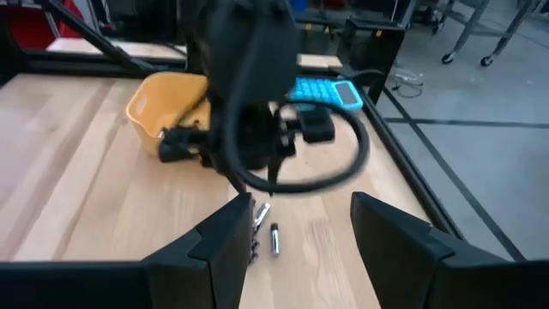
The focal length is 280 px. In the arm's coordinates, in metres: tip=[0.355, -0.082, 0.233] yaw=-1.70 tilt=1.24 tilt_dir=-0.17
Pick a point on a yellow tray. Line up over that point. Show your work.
Yellow tray: pixel (168, 93)
Spot straight below the gripper: below the picture
Offset right in the picture ≈ -0.180 m
Offset up in the picture ≈ 0.377 m
Picture right, in the arm's axes = (cos(yaw), sin(yaw)) = (cos(-1.70), sin(-1.70)) = (-0.129, -0.992)
Picture up, in the arm's axes = (-sin(yaw), cos(yaw)) = (0.992, -0.129)
Move = offset right × picture right + offset up × picture up = -0.180 × (-0.129, -0.992) + 0.377 × (0.992, -0.129) = (0.397, 0.130) m
Goal = tip + move = (0.355, -0.082) + (0.397, 0.130) = (0.752, 0.048) m
Distance to move = √(0.397² + 0.130²) = 0.418 m
Lined up to begin with (within 0.02 m)? 0.418 ≥ 0.02, so no
